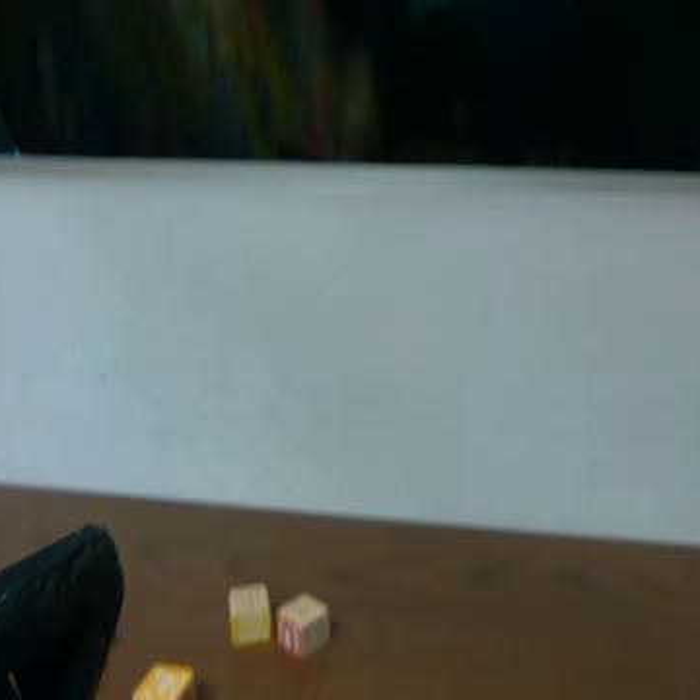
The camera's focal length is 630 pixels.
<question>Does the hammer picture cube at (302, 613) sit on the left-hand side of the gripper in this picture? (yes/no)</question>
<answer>yes</answer>
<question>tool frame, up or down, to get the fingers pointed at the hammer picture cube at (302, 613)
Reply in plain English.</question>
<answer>For pointing at the hammer picture cube at (302, 613), the required vertical shift in the tool frame is down.</answer>
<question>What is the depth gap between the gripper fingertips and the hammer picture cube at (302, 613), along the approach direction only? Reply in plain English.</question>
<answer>Measured along the approach axis, the fingertips are short of the hammer picture cube at (302, 613) by 29.2 cm.</answer>
